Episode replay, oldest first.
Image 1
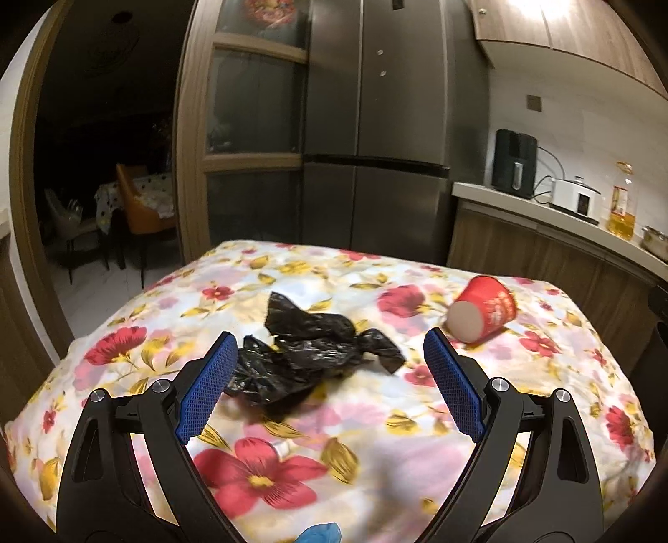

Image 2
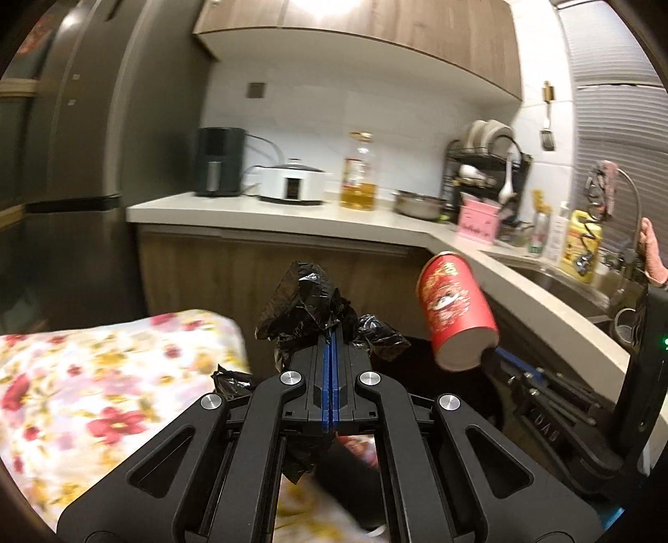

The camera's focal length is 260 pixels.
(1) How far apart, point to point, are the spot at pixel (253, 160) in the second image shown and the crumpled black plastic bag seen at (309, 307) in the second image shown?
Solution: Approximately 120.8 cm.
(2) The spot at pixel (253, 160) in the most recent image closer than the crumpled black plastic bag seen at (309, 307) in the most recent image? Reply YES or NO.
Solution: NO
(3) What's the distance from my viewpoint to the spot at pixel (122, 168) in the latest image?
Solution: Around 55.0 cm.
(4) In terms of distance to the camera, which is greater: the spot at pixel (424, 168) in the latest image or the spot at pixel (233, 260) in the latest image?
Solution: My answer is the spot at pixel (424, 168) in the latest image.
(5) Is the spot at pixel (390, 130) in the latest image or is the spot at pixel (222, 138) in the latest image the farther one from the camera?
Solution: The spot at pixel (390, 130) in the latest image lies farther out.
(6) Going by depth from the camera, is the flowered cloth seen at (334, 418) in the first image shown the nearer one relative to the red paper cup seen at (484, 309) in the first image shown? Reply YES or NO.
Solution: YES
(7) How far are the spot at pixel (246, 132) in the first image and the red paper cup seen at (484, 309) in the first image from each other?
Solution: The distance is about 117.2 cm.
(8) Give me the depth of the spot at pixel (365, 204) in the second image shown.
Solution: It's about 105.5 cm away.
